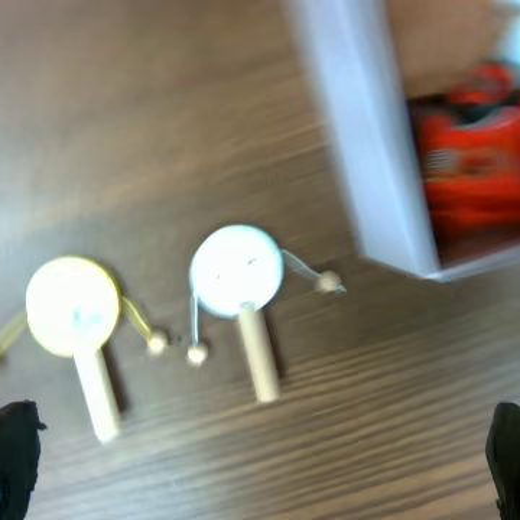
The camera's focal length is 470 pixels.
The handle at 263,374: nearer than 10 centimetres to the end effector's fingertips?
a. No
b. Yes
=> a
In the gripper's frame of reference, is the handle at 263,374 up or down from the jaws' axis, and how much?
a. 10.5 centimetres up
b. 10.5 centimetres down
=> b
